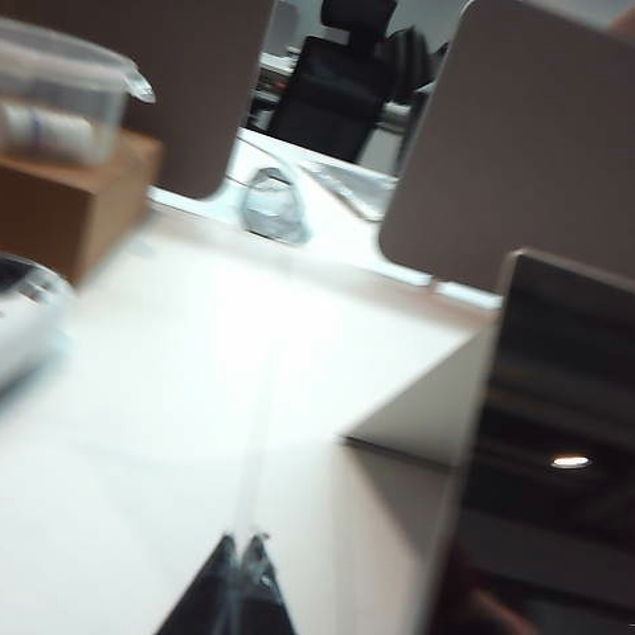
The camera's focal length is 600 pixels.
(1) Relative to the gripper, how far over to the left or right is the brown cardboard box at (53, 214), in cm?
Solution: 19.4 cm left.
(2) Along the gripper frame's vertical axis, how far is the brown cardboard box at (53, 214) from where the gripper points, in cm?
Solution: 4.6 cm down.
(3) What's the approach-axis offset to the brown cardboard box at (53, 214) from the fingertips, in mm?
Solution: 358 mm.
